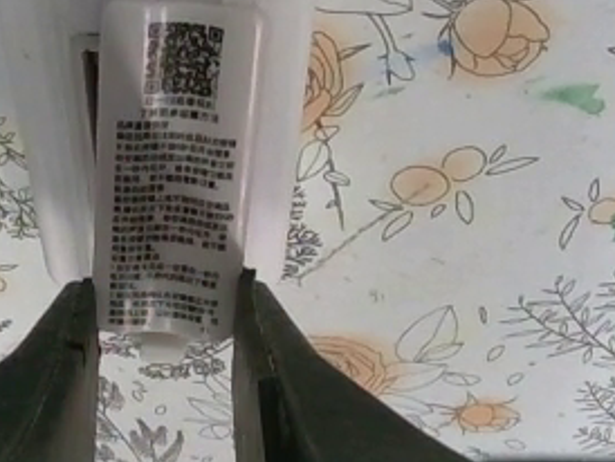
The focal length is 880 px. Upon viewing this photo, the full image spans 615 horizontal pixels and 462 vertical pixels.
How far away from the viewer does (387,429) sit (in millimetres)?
88

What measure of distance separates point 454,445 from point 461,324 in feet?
0.218

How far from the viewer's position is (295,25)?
0.457ft

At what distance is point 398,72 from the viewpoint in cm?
16.3

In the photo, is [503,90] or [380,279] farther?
[380,279]

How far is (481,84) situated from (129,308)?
0.077 meters

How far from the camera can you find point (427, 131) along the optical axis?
6.91 inches

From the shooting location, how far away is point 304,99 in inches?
6.20

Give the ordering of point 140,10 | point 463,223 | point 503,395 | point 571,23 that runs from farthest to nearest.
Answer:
point 503,395
point 463,223
point 571,23
point 140,10

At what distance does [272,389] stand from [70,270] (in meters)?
0.094

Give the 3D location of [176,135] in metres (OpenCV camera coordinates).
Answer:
(-0.020, -0.014, 0.131)

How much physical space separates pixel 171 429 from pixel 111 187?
0.488ft

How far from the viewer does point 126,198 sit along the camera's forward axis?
134 millimetres

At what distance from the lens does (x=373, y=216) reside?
194 mm

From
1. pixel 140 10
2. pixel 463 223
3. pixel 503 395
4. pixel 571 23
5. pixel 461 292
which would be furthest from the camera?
pixel 503 395

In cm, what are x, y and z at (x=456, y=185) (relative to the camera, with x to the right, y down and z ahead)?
(3.0, -1.0, 18.8)

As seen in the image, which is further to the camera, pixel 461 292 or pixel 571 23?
pixel 461 292

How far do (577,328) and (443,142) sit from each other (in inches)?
3.14

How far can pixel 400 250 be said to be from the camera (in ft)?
0.670

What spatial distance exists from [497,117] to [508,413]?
119 mm

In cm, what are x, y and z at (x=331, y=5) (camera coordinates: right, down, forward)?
(0.4, -3.8, 15.0)

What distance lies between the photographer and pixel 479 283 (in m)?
0.216
